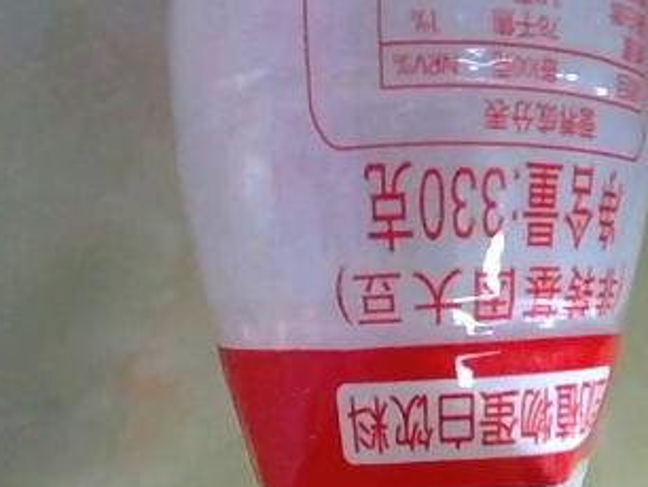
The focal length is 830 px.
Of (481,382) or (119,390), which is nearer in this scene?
(481,382)

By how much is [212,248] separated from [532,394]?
0.112 ft

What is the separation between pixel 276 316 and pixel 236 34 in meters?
0.027

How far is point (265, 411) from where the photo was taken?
0.264ft

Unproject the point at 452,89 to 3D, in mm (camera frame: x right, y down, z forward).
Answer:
(12, -14, 74)

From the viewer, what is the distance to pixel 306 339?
0.077m

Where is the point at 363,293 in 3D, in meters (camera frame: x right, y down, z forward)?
(0.004, 0.004, 0.075)

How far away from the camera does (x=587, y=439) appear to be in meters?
0.082

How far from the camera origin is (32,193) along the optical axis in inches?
5.17

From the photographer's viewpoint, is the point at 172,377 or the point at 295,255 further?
the point at 172,377

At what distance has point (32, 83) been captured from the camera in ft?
0.443

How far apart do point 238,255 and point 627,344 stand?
76 mm

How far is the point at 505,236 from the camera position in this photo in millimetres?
74

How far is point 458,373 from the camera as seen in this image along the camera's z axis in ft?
0.243

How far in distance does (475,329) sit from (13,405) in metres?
0.078

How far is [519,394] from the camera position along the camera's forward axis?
0.247 ft

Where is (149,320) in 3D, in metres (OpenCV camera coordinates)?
(-0.026, 0.012, 0.127)

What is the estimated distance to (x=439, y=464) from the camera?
74 millimetres

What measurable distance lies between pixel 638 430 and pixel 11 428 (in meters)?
0.094

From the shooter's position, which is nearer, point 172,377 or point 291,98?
point 291,98
